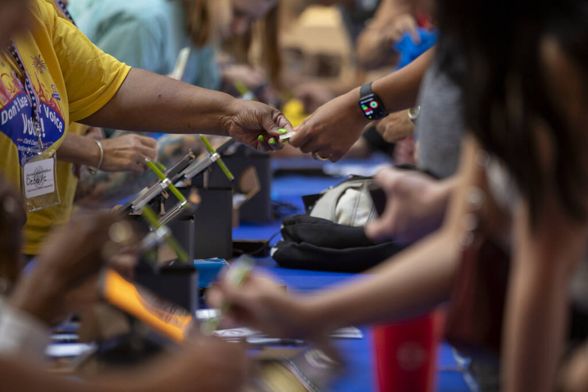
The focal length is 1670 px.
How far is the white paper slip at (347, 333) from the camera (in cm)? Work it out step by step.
Edge pixels: (331, 335), (363, 335)
Actual span ≈ 6.2 cm
Apparent span = 363 - 331 = 32 px
Distance = focal length * actual span / apparent span = 1670 * 6.2 / 32 = 323.6 cm
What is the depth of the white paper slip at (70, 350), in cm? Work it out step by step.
Edge pixels: (46, 349), (94, 348)
Actual span ≈ 8.8 cm
Apparent span = sqrt((94 - 46)^2 + (349 - 348)^2) = 48 px
Distance = focal length * actual span / apparent span = 1670 * 8.8 / 48 = 306.2 cm
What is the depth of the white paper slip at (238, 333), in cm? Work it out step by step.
Edge pixels: (216, 335), (256, 331)
Actual span ≈ 7.8 cm
Apparent span = sqrt((256 - 216)^2 + (335 - 331)^2) = 40 px
Distance = focal length * actual span / apparent span = 1670 * 7.8 / 40 = 325.6 cm
